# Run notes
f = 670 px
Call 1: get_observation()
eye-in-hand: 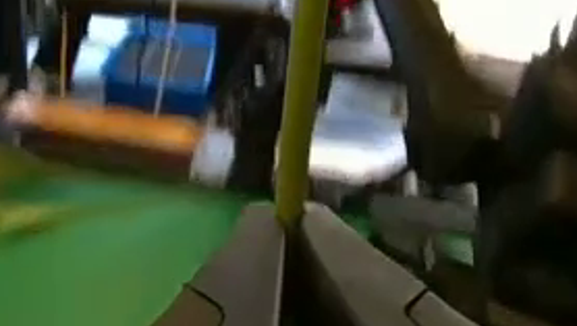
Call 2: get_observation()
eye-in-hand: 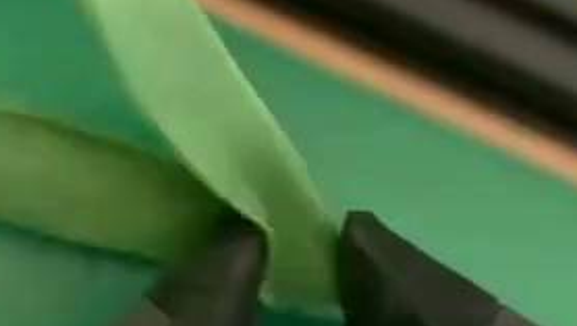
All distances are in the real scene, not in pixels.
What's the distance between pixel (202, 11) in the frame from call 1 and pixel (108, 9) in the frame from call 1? About 0.168 m apart.
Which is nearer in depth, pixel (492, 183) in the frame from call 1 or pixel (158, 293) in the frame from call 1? Pixel (492, 183) in the frame from call 1 sits closer.
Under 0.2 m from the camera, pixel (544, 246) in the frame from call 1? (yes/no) No.
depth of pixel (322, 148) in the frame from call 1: 1.030 m from the camera.
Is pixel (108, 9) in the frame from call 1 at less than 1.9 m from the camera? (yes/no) Yes.
